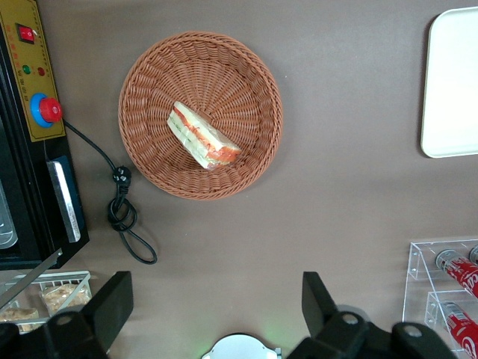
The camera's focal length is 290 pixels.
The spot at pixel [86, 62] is 0.0 centimeters above the work surface.
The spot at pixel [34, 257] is 13.9 centimeters above the work surface.
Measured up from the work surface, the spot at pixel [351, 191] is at 0.0 centimeters.
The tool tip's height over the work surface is 43.8 centimeters.
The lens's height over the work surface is 58.0 centimeters.
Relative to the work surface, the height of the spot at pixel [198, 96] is 2.0 centimeters.
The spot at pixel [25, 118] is 11.6 centimeters above the work surface.
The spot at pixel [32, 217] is 13.9 centimeters above the work surface.
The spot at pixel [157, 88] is 1.5 centimeters above the work surface.
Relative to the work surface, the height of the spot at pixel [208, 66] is 1.6 centimeters.
